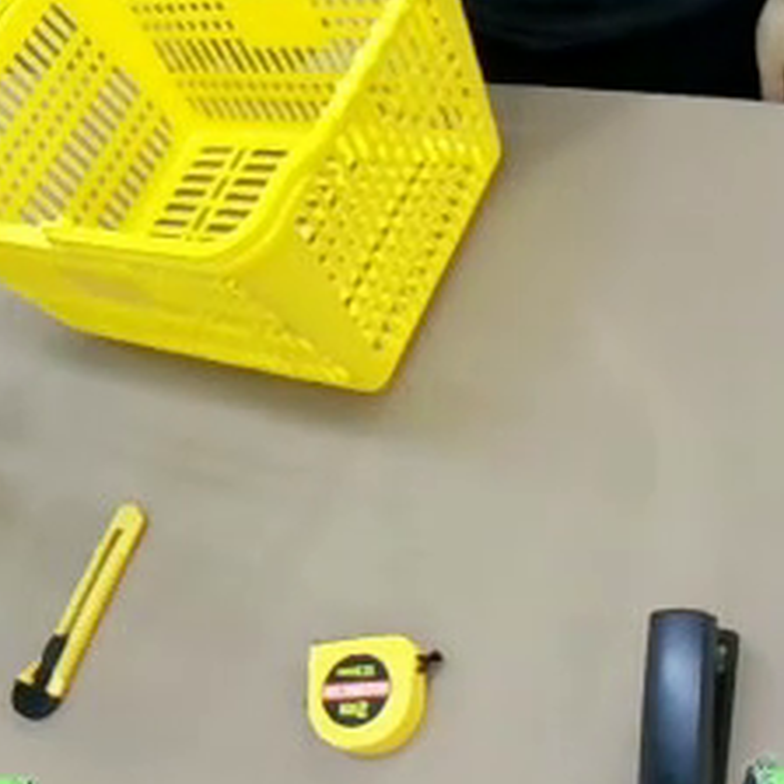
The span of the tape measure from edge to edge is 6.0 centimeters.
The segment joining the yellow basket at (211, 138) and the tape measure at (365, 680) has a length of 47.0 centimeters.
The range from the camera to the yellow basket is 93.0 centimeters.
